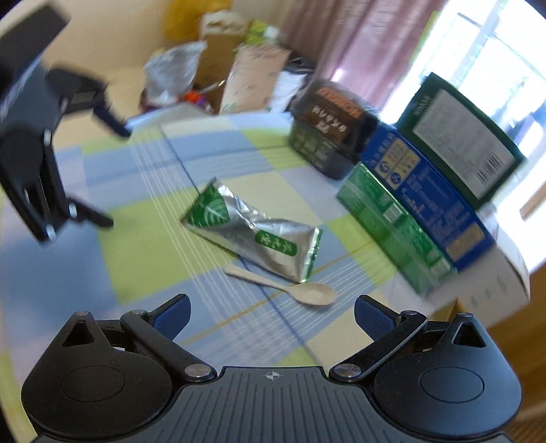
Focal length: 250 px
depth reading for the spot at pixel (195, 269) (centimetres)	31.4
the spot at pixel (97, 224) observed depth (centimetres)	18.4
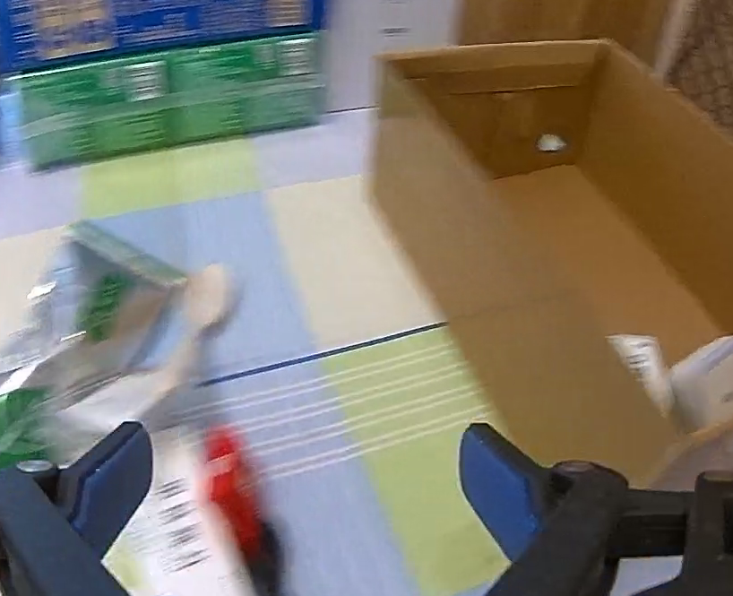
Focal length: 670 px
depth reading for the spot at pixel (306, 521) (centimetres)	34.2
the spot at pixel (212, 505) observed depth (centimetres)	31.1
